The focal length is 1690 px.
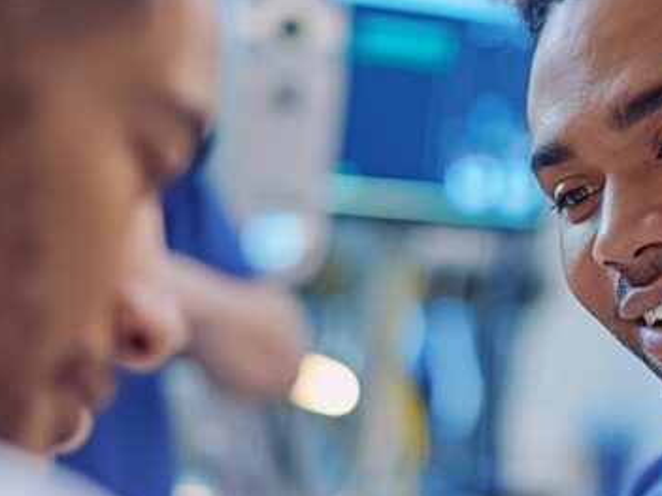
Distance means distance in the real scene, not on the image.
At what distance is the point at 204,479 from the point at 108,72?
6.64 ft

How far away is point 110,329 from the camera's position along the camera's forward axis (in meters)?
0.65

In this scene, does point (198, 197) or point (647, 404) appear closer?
point (198, 197)

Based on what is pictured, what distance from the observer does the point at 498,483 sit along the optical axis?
139 inches

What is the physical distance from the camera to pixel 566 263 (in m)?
1.22

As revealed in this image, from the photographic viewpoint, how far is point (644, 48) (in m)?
1.13

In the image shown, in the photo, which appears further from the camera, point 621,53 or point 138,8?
point 621,53

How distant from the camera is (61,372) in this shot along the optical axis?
62cm

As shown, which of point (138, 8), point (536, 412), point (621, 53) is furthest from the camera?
point (536, 412)

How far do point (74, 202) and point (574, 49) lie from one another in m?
0.63

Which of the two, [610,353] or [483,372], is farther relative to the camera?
[610,353]

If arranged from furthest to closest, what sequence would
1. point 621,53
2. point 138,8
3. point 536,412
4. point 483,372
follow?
point 536,412 → point 483,372 → point 621,53 → point 138,8

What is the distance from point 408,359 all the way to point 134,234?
8.95ft

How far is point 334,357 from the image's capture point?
3.17 m

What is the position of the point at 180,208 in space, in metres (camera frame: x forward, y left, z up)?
(1.82, 0.16, 0.04)

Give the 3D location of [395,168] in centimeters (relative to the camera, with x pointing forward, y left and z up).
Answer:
(284, -11, 13)

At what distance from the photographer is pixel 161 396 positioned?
68.7 inches

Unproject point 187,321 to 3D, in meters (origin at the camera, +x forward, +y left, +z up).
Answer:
(1.82, 0.15, -0.08)

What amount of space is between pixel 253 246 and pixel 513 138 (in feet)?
2.33

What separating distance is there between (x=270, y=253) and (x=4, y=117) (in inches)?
68.5

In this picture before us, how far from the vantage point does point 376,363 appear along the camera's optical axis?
313 centimetres

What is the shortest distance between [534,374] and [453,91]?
161 cm

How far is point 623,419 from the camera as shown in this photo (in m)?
4.40
